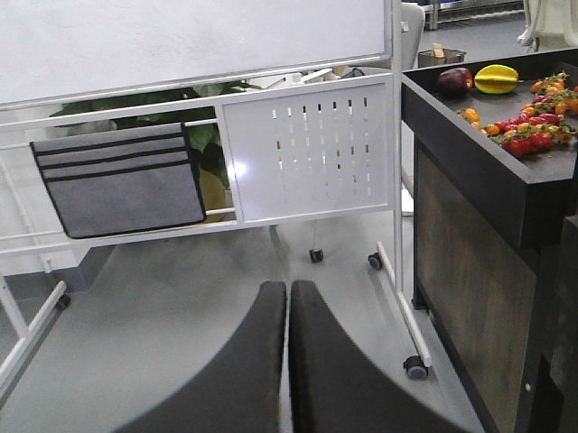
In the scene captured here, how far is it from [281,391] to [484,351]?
98.1 cm

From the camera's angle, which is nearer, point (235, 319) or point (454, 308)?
point (454, 308)

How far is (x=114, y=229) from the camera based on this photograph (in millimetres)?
1290

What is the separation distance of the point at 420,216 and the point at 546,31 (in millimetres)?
1490

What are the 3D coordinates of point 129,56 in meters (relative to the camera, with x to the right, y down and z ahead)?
(-0.379, -0.352, 1.085)

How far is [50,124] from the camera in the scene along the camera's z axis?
3.791ft

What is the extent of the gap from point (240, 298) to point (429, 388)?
0.724m

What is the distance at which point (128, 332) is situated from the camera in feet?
5.186

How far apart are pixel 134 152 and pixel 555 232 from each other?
96.4cm

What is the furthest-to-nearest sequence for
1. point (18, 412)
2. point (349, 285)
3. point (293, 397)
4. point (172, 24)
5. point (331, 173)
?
point (349, 285) → point (18, 412) → point (331, 173) → point (172, 24) → point (293, 397)

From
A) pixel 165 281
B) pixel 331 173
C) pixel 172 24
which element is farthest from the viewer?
pixel 165 281

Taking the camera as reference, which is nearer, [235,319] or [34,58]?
[34,58]

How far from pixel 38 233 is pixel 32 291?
378 mm

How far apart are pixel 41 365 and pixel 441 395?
49.59 inches

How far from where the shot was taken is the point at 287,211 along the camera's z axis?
4.226ft

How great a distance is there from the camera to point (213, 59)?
1.090 metres

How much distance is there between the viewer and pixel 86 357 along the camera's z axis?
1.507m

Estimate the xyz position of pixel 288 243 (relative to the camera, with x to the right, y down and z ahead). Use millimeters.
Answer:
(4, 178, 1944)

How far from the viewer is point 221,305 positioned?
5.314ft

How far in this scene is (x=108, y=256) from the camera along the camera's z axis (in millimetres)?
2027

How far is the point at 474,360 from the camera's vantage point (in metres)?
1.017

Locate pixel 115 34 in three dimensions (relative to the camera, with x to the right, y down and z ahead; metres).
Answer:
(-0.407, -0.397, 1.067)

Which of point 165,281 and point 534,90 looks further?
point 165,281
